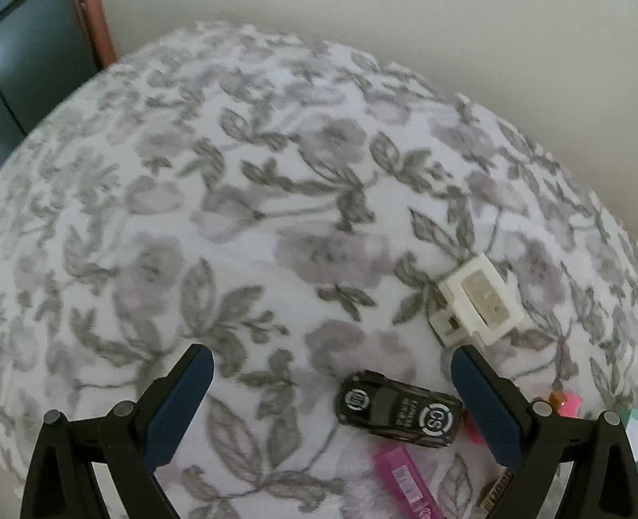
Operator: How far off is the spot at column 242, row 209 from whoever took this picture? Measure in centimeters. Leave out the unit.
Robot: 20.9
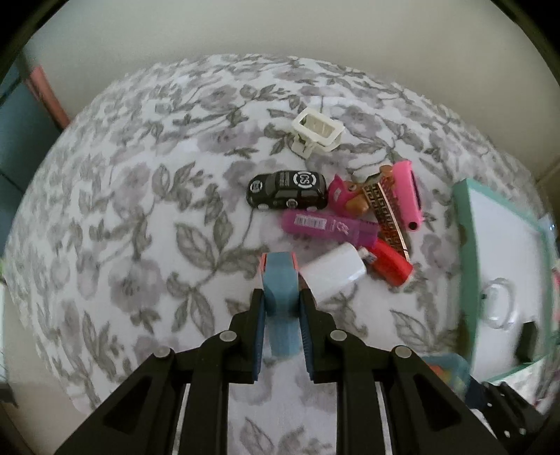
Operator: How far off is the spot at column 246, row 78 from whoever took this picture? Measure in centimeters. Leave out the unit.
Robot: 28.9
